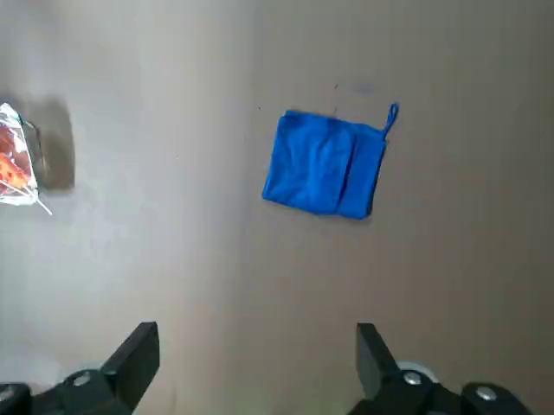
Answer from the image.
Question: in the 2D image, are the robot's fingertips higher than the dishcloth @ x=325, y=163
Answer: No.

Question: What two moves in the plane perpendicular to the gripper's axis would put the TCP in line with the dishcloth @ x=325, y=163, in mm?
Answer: Move the gripper 81 mm to the right and 82 mm up.

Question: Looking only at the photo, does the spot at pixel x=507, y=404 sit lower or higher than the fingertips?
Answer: The spot at pixel x=507, y=404 is lower in the photo.

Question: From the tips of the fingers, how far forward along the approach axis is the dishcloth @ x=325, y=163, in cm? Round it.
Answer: 38 cm forward.

